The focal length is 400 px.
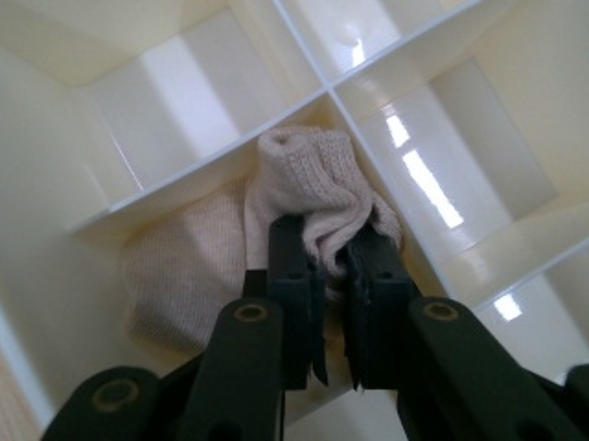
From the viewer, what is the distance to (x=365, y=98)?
0.112 metres

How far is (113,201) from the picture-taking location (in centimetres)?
12.1

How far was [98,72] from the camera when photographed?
0.131 metres

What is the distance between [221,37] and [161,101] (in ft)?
0.099

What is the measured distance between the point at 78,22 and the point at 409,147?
10.6 cm

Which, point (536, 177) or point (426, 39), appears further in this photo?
point (536, 177)

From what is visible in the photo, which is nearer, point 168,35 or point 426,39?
point 426,39

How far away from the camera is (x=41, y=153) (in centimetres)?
9.2

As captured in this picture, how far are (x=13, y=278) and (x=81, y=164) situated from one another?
0.195 feet

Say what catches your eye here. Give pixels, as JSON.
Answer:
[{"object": "cream knitted cloth", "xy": [302, 197]}]

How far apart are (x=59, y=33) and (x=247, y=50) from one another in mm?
56

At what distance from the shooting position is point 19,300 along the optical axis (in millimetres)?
60

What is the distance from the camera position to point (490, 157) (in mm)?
134

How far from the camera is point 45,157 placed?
0.093 meters

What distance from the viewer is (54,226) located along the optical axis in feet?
0.266

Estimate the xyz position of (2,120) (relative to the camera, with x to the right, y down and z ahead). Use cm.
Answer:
(-6.2, -2.1, 8.3)

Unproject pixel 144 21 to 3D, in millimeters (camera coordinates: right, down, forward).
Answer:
(-46, -61, 120)

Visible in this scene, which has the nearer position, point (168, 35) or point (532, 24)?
point (532, 24)
